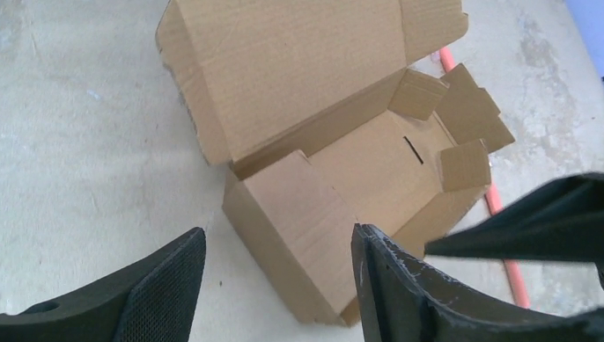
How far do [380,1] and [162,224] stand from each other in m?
0.204

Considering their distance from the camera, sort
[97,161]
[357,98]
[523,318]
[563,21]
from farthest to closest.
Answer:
[563,21], [357,98], [97,161], [523,318]

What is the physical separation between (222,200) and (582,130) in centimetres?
50.2

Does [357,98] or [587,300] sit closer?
[357,98]

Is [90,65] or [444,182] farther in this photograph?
[444,182]

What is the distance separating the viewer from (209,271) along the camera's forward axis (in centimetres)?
23.7

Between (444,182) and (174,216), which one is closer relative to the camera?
(174,216)

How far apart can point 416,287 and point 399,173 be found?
254 millimetres

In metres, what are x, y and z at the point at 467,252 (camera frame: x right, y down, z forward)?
(0.076, 0.037, 0.171)

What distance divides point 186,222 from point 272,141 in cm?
7.6

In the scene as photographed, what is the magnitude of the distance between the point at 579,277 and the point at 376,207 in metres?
0.275

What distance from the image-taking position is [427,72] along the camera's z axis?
38.7cm

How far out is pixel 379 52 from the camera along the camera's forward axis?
262 mm

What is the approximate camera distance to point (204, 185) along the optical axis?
250 mm

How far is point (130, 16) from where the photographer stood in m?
0.260

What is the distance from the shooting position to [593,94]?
547 mm

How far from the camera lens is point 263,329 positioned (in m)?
0.242

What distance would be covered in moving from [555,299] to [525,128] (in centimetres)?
19.0

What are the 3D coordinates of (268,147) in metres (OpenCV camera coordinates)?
(-0.020, -0.014, 0.224)

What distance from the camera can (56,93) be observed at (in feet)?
0.740

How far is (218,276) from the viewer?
0.781 ft

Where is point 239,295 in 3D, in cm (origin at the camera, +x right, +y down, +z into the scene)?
(-3.9, 7.9, 24.1)

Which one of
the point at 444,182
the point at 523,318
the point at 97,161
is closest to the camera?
the point at 523,318
